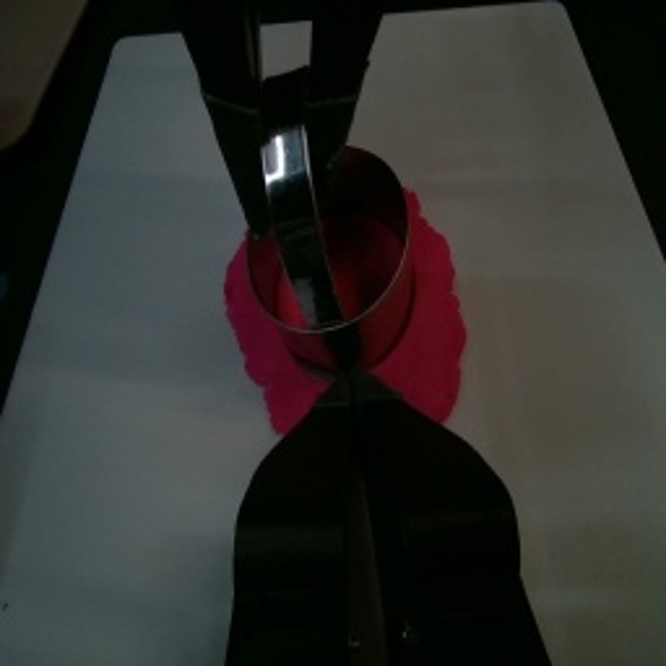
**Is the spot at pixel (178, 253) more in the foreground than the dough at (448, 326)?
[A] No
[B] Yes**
A

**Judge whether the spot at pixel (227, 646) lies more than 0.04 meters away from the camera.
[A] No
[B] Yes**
B

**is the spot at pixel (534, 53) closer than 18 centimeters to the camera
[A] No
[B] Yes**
A

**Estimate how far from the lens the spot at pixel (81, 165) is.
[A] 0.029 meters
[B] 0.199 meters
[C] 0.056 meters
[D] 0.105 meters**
B

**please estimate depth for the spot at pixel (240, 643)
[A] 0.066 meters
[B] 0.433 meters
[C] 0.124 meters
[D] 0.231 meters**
A

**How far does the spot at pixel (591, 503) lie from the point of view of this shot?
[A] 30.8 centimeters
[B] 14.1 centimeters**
B

